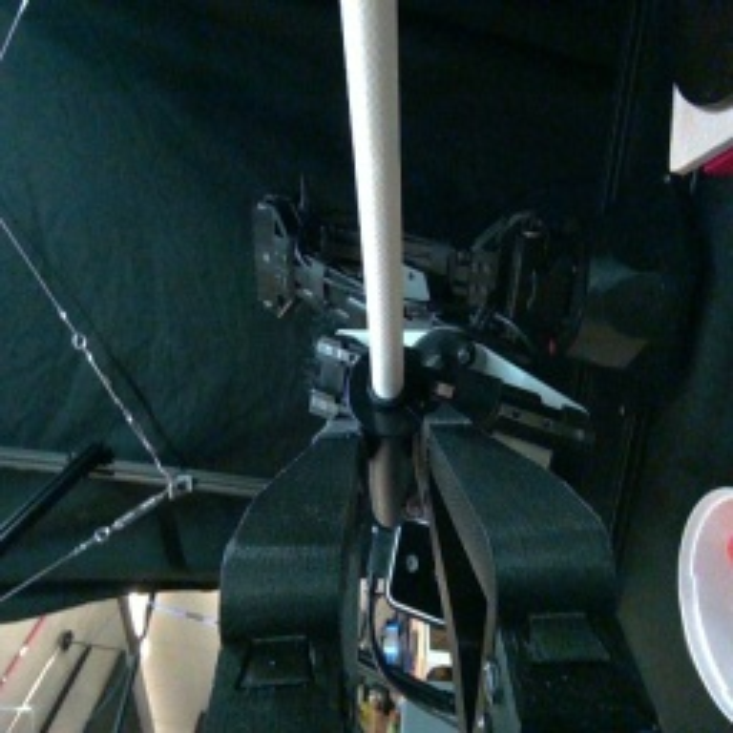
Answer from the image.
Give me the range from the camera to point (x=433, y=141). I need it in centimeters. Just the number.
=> 58.0
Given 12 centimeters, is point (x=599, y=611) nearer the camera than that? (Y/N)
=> Y
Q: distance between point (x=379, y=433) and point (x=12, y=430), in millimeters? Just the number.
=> 723
